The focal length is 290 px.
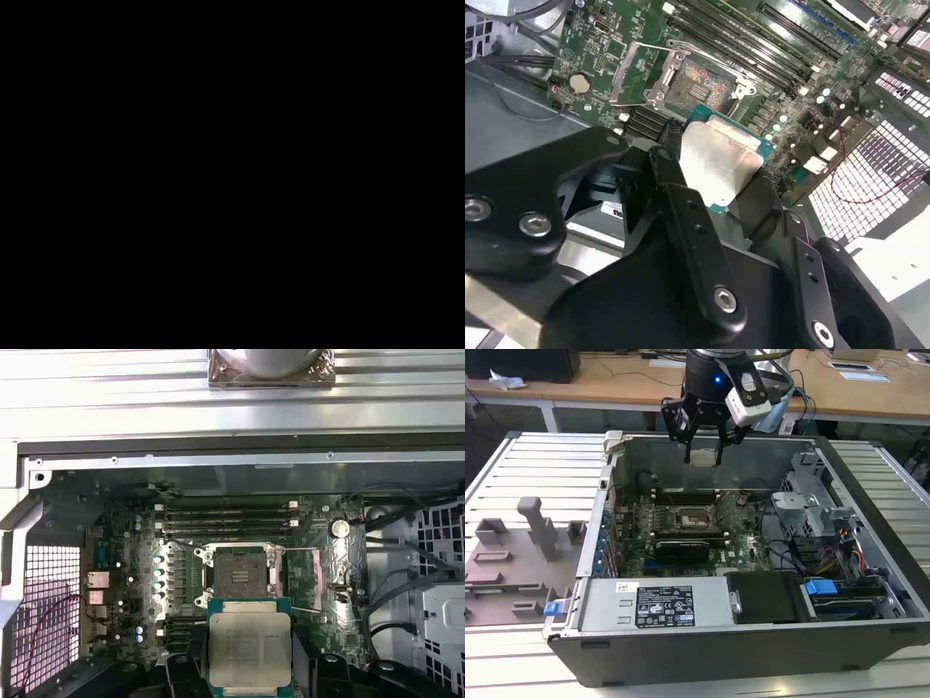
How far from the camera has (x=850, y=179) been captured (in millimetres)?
285

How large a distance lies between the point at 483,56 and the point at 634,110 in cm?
15.5

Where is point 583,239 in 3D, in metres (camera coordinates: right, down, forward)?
(-0.085, 0.050, 0.218)

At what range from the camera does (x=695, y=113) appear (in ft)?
0.43

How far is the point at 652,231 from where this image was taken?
0.09 metres

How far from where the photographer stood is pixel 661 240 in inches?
3.08

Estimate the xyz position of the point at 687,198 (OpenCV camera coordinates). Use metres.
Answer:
(-0.003, 0.008, 0.087)

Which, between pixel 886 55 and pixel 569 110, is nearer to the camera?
pixel 886 55

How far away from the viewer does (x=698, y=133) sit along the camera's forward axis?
0.14 meters

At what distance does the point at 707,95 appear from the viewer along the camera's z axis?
0.30 m

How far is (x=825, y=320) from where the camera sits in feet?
0.23

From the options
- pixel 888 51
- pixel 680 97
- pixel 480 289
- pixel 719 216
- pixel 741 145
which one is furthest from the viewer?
pixel 719 216

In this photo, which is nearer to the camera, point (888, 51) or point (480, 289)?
point (480, 289)

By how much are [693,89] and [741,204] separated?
18.3 centimetres

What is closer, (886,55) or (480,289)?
(480,289)

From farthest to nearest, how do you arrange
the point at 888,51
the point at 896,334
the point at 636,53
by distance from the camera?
1. the point at 636,53
2. the point at 888,51
3. the point at 896,334

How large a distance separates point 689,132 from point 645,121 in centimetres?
19.9

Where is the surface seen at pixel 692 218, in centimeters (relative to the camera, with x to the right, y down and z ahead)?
(-0.1, 1.3, 7.9)

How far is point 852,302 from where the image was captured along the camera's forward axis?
94mm

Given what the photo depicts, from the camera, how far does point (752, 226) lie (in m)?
0.13

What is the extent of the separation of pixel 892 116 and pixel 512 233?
0.31m

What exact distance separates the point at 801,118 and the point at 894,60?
10.5cm

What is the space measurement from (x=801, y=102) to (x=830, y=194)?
0.10 metres
